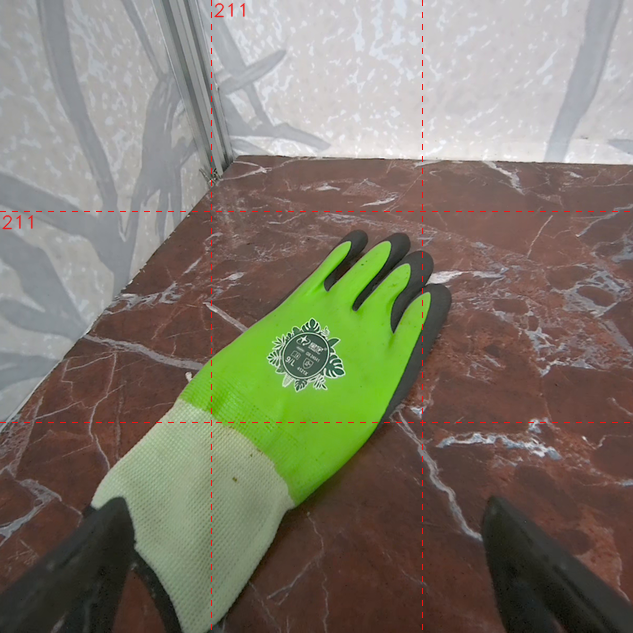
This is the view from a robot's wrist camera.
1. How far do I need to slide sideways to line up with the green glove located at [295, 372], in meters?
0.004 metres to the left
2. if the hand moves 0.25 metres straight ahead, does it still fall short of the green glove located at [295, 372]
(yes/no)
no
